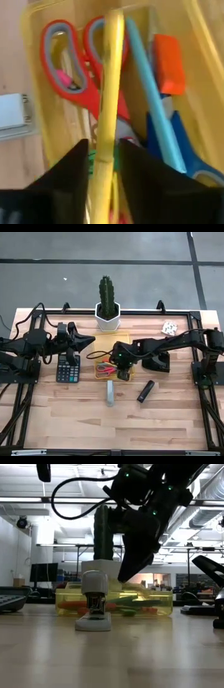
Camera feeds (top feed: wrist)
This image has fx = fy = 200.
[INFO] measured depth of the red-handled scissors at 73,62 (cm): 16
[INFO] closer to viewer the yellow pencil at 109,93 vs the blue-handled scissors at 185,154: yellow pencil
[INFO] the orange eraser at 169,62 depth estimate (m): 0.15
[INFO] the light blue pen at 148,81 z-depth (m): 0.14
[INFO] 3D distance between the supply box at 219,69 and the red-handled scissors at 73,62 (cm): 12
